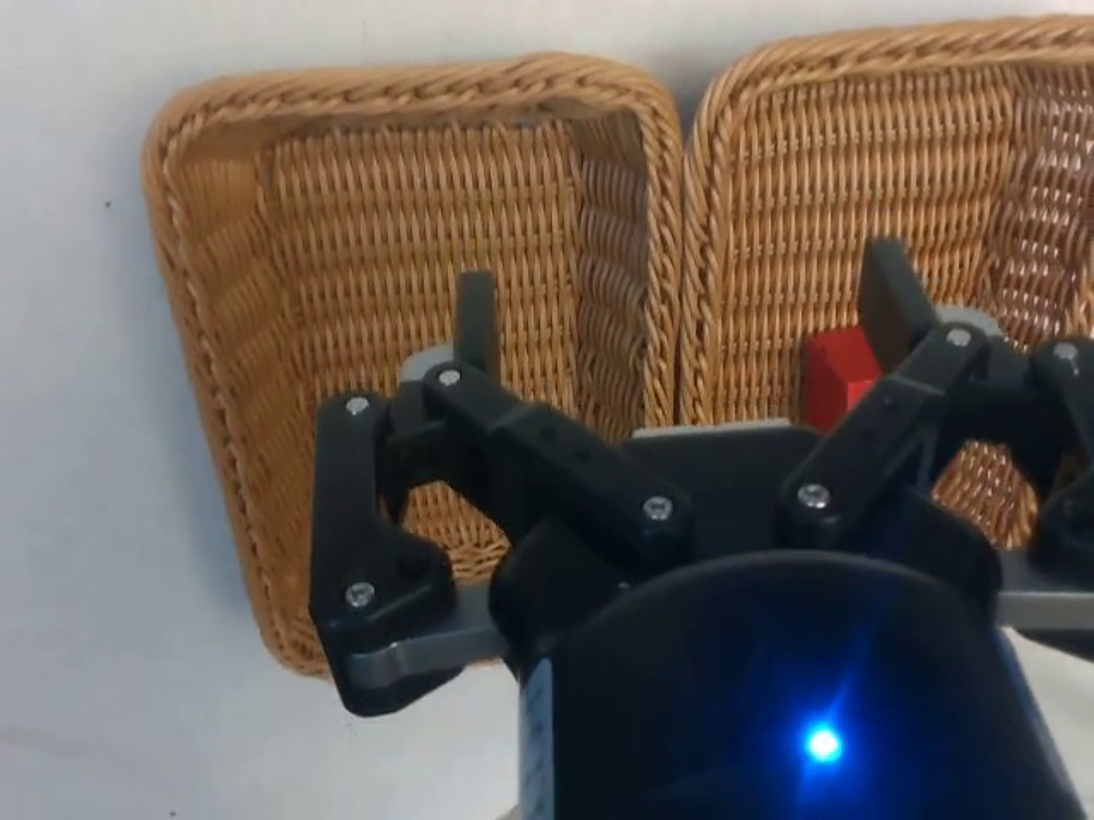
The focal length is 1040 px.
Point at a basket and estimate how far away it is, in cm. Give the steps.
Position in the image: (325, 200)
Edge pixels: (197, 396), (677, 267)
Size in the image = sqrt((677 - 197)**2 + (396 - 267)**2) = 497 px
Actual size ~ 19.9 cm
Distance = focal length * actual size / size in the image = 1040 * 19.9 / 497 = 41.6 cm
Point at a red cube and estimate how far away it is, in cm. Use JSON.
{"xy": [841, 366], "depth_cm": 47.1}
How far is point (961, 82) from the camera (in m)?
0.440
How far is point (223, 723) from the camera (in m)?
0.612
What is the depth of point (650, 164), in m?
0.392
